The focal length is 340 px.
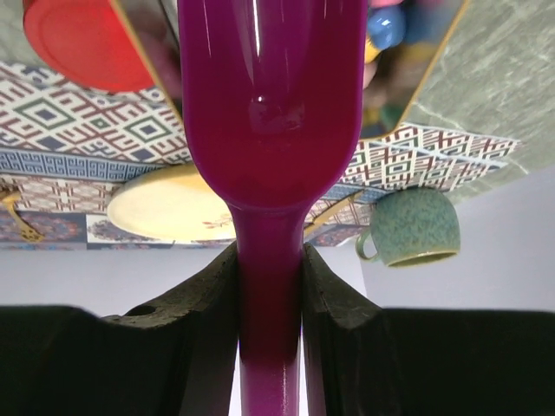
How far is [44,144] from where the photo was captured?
244mm

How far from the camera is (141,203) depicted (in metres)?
0.34

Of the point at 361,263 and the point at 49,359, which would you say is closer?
the point at 49,359

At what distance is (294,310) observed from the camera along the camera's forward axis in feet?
0.40

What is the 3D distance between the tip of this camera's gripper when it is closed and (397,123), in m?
0.10

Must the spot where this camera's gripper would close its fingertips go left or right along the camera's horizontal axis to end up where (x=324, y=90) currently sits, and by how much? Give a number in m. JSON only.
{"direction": "right", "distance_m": 0.017}

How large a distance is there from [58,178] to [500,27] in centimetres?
34.5

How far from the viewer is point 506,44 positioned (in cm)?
20.9

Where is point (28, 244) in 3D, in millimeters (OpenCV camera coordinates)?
(-341, 51, 450)

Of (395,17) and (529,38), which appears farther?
(529,38)

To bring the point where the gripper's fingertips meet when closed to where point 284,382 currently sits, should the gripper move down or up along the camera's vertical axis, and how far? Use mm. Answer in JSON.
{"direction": "down", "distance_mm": 46}

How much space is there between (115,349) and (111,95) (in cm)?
20.2

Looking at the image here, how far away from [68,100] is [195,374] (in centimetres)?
20.3

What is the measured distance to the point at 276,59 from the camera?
0.315ft

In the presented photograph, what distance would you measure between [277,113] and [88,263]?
51.7 cm

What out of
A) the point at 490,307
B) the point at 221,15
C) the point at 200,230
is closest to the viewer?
the point at 221,15

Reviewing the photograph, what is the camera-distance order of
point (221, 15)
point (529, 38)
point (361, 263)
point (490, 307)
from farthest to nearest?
point (361, 263), point (490, 307), point (529, 38), point (221, 15)

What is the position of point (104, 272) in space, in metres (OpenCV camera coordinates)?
(-0.273, 0.101, 0.515)

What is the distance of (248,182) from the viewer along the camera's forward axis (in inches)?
4.15

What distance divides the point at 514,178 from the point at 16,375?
52.5cm

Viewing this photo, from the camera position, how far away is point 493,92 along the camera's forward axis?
25.4 cm

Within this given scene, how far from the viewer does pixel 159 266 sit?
55.1 cm

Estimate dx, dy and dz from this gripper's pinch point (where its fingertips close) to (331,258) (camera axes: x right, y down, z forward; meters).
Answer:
(0.102, 0.087, 0.544)

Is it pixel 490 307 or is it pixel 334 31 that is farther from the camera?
pixel 490 307

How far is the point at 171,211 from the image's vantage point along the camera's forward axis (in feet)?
1.23

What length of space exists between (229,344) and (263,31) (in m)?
0.09

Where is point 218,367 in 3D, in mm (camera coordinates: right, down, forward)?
(-17, 42, 89)
